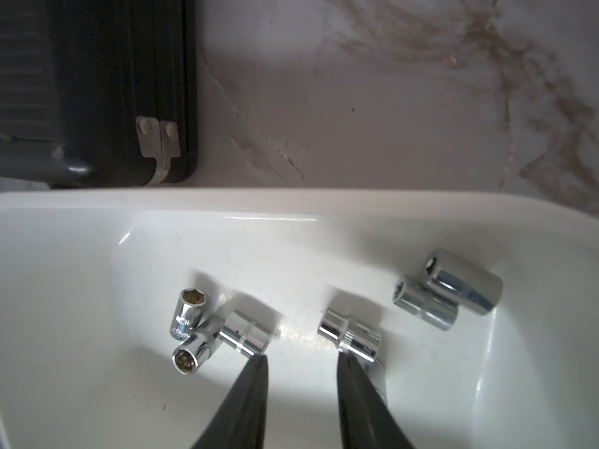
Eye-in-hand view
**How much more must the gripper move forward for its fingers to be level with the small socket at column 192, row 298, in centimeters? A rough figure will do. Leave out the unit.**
5

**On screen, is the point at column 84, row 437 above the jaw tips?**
no

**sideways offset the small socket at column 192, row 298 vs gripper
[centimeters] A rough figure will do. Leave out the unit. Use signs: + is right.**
-6

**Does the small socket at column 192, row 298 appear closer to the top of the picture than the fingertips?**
yes

